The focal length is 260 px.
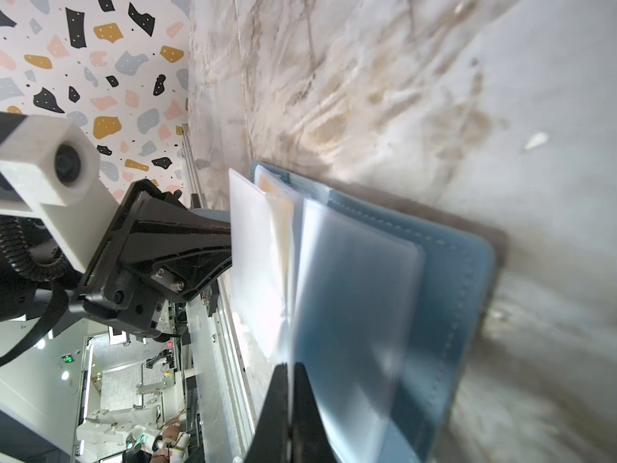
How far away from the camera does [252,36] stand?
178mm

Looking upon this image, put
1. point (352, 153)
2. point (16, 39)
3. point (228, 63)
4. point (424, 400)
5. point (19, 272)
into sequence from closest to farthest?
point (424, 400), point (352, 153), point (19, 272), point (228, 63), point (16, 39)

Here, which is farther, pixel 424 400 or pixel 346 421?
pixel 346 421

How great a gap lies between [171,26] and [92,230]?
1.540 ft

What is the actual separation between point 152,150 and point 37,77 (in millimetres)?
212

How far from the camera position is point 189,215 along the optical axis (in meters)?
0.17

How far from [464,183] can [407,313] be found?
0.04m

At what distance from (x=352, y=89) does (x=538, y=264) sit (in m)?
0.08

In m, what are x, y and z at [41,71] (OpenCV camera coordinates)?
(-0.470, -0.263, 0.416)

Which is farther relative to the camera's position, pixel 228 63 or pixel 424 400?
pixel 228 63

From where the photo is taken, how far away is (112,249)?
0.16 m

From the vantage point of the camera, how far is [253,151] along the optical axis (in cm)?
19.2

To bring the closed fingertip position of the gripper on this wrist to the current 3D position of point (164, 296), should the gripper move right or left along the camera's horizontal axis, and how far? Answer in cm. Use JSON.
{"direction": "left", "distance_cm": 10.4}

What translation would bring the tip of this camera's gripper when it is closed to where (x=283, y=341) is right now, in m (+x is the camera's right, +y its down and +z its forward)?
(-0.005, 0.002, 0.034)

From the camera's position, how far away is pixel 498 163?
0.06m

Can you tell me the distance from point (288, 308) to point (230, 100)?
196 millimetres

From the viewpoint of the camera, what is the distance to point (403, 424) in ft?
0.27

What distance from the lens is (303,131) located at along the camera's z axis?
0.13 metres

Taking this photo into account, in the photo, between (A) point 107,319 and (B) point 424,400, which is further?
(A) point 107,319

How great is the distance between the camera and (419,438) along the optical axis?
0.258 ft

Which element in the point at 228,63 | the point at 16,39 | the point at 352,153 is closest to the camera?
the point at 352,153

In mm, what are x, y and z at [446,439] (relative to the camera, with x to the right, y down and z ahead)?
(38, 54, 76)

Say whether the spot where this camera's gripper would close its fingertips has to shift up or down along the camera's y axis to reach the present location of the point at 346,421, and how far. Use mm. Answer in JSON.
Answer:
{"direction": "down", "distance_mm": 19}

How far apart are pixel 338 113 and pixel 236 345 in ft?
0.83

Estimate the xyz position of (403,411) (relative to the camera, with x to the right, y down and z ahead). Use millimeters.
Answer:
(28, 51, 82)

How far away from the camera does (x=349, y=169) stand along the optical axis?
0.336ft

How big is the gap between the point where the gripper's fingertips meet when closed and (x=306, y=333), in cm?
2.7
